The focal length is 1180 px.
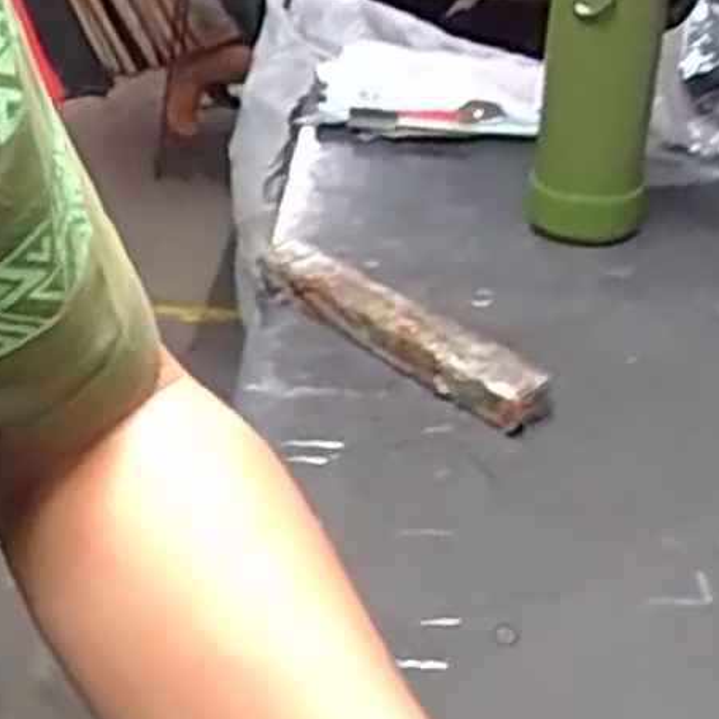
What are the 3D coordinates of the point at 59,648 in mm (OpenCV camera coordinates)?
(-91, 87, 356)

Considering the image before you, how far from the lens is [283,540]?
0.340 metres

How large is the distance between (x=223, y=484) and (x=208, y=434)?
20mm

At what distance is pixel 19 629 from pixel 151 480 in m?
1.502

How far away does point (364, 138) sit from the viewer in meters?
1.251

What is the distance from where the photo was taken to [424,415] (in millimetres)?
764

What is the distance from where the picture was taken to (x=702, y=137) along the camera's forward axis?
1.247 meters

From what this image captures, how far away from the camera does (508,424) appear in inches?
29.18

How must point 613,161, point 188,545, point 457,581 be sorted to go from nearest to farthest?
point 188,545, point 457,581, point 613,161

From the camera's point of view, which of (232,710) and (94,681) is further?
(94,681)

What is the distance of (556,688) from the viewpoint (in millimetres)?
556

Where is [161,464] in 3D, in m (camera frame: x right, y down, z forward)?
(-0.059, 0.031, 0.352)

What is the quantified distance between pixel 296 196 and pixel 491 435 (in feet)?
1.728

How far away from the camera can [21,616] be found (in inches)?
68.54

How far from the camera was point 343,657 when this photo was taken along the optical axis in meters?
0.308

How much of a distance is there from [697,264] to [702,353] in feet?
0.326

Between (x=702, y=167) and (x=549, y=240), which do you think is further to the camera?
(x=702, y=167)

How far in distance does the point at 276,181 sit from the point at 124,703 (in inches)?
42.84

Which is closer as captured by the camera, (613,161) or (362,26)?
(613,161)

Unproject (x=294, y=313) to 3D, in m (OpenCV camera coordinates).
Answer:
(-0.048, -0.034, 0.867)

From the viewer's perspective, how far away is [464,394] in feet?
2.481

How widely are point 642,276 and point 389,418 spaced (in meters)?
0.311

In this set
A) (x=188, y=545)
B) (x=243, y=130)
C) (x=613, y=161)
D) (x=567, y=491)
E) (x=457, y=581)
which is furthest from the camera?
(x=243, y=130)
